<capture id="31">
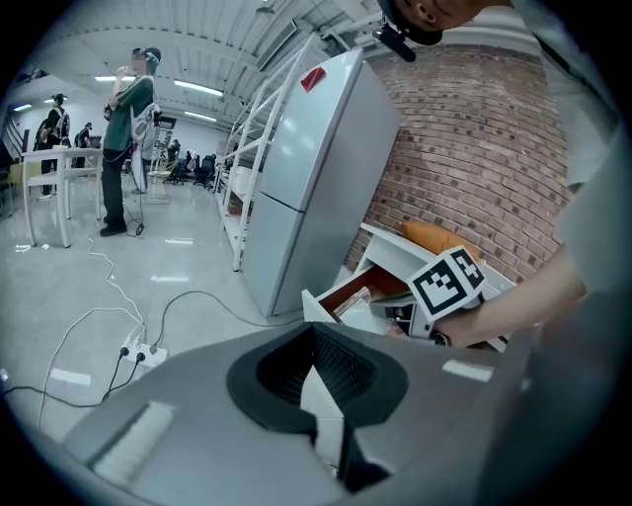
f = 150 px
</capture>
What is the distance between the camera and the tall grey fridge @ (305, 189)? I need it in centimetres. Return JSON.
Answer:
{"result_cm": 56.7}
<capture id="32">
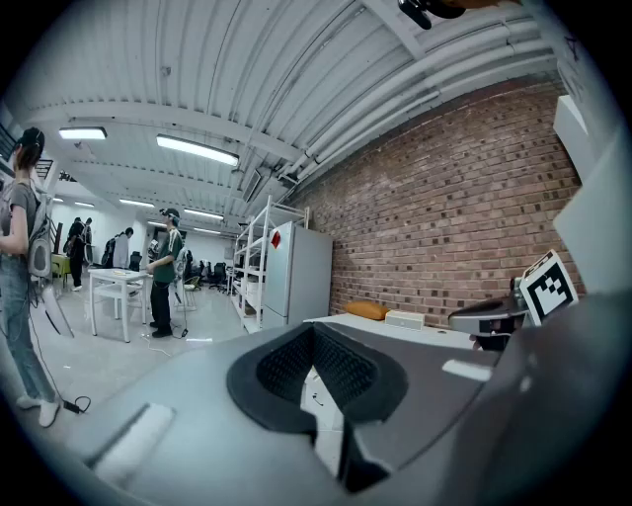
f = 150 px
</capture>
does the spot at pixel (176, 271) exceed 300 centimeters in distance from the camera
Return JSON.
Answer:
{"result": false}
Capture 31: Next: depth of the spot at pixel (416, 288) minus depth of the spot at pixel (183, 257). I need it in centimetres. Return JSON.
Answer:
{"result_cm": -83.6}
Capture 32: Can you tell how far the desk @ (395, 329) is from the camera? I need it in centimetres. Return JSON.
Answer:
{"result_cm": 80.1}
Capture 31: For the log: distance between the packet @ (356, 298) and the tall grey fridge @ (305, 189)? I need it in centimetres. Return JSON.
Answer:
{"result_cm": 45.2}
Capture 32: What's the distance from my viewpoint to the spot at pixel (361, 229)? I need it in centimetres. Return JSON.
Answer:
{"result_cm": 141.8}
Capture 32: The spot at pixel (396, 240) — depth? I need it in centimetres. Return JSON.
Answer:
{"result_cm": 111.1}
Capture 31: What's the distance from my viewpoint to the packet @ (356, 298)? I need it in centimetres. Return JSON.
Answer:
{"result_cm": 31.4}
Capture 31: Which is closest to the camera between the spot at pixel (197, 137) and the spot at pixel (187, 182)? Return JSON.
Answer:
{"result": "spot at pixel (197, 137)"}
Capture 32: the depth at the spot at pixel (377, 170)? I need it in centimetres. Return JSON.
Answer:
{"result_cm": 133.1}
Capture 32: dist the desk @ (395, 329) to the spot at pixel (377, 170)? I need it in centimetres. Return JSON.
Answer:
{"result_cm": 141.3}
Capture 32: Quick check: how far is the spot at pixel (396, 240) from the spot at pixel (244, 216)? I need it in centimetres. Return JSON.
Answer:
{"result_cm": 492.6}
